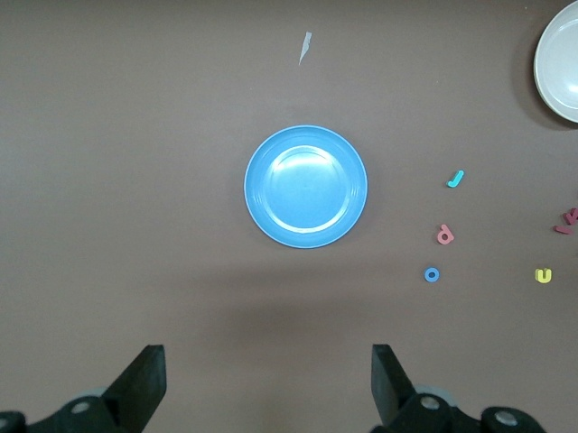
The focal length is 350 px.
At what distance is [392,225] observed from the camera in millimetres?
596

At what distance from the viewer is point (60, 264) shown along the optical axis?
0.597 metres

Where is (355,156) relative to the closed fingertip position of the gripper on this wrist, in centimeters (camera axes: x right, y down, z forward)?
(11.2, -16.5, 39.6)

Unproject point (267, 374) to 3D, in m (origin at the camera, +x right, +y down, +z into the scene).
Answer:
(-0.043, 0.275, 0.620)

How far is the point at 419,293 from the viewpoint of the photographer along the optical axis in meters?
0.608

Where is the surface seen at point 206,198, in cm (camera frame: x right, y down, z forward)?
(-14.4, -3.6, 58.8)

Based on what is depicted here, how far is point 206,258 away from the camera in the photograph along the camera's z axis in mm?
598

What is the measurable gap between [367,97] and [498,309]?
0.435 metres

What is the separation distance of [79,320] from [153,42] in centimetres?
48.9

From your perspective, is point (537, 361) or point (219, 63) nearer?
point (219, 63)

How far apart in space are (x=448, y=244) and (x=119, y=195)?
0.566 metres

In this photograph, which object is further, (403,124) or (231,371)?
(231,371)

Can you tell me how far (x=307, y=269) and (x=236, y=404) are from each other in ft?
0.916

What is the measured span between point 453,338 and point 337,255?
0.847ft

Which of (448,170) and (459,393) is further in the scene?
(459,393)

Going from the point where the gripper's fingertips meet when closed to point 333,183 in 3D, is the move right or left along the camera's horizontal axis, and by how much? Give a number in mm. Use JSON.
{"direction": "right", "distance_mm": 80}

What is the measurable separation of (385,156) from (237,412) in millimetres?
522

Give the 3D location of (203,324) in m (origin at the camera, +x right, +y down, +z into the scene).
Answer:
(-0.154, 0.182, 0.610)

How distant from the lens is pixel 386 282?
60.5cm

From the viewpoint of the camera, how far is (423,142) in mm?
582

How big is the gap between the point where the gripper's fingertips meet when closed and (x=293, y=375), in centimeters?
50.4

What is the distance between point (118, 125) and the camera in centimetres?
57.5

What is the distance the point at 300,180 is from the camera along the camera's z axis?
582mm

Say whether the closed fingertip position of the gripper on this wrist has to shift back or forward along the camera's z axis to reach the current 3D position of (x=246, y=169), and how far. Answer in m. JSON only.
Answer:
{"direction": "forward", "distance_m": 0.420}

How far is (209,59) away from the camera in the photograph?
567 millimetres
